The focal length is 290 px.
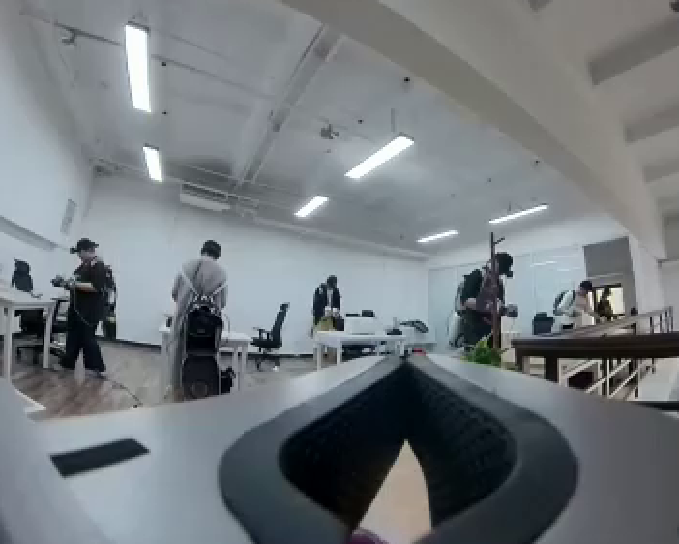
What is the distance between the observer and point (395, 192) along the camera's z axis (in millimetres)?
5663

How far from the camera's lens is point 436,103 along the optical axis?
296.1 cm

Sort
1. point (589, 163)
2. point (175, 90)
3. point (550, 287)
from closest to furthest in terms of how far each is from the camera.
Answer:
1. point (589, 163)
2. point (175, 90)
3. point (550, 287)

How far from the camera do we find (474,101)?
3.594 ft

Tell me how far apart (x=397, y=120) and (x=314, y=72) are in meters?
1.336

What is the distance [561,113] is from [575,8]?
4.401 ft

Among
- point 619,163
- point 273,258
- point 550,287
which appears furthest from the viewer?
point 273,258

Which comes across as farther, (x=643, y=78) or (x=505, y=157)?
(x=505, y=157)

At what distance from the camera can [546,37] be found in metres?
1.408

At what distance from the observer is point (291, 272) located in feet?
20.571

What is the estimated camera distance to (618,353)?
0.673 metres

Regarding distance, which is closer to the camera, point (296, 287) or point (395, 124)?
point (395, 124)

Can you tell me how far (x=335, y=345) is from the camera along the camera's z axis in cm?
411.6

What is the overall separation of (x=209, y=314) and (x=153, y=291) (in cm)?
389.8

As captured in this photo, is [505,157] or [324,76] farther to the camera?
[505,157]

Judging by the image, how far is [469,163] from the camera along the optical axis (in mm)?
4171

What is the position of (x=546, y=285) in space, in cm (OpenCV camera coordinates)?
(381.6, 39.5, 466.9)

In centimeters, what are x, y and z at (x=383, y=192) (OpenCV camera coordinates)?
(87.6, -159.7, 572.7)

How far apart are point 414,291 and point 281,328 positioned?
132.45 inches

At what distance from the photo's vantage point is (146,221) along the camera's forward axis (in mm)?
5336

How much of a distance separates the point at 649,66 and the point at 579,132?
6.058ft

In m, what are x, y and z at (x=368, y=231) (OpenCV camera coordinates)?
(0.660, -0.933, 6.747)

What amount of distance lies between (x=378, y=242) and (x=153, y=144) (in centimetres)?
489.0
